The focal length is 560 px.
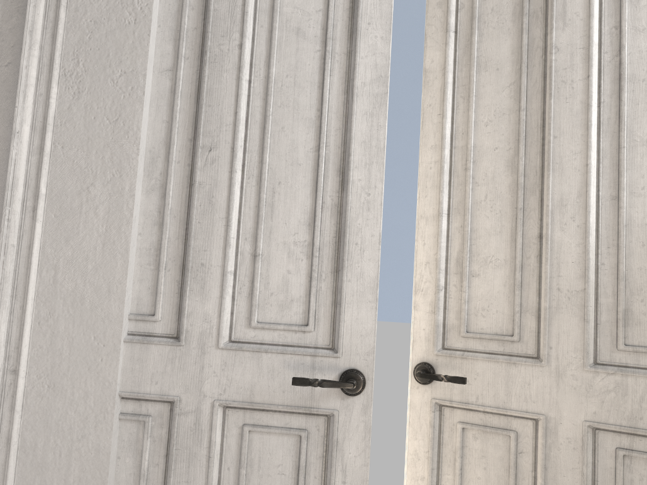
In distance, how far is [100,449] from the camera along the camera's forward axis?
172cm

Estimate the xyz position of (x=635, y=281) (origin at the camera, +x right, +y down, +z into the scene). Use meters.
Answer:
(0.96, 0.11, 1.73)

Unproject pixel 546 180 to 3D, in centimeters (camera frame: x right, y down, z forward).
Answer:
(75, -23, 188)

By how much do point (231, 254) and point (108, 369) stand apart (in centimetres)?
52

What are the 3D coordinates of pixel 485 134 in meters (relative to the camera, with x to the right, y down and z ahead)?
(0.59, -0.41, 2.02)

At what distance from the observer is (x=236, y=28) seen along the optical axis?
6.00 ft

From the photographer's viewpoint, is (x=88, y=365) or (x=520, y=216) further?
(x=520, y=216)

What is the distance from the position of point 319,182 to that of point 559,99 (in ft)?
2.86

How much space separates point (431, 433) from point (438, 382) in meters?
0.18

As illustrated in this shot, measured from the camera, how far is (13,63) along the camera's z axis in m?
1.89

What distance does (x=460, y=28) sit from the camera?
6.94ft

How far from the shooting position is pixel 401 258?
42.6m

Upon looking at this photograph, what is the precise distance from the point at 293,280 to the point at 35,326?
32.9 inches

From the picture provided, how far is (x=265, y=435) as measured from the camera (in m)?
1.70

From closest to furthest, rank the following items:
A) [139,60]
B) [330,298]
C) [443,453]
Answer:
[330,298] → [139,60] → [443,453]

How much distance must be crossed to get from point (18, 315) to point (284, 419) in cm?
91

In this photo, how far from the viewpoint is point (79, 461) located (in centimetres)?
172

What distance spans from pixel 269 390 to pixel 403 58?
39.5 m

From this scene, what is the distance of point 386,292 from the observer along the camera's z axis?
4285cm

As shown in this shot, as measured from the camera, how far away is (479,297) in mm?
1966

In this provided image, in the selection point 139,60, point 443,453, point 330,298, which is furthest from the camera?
point 443,453

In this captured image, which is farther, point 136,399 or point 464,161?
point 464,161
